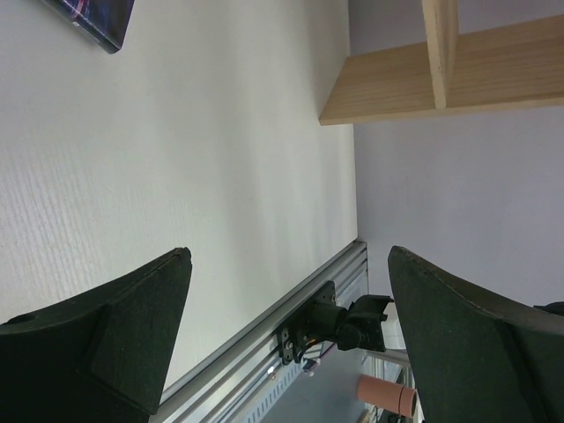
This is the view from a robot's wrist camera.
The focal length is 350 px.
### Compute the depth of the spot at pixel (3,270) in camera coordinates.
24.1 cm

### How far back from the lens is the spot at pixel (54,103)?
26.1 cm

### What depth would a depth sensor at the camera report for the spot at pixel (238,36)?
43.5 cm

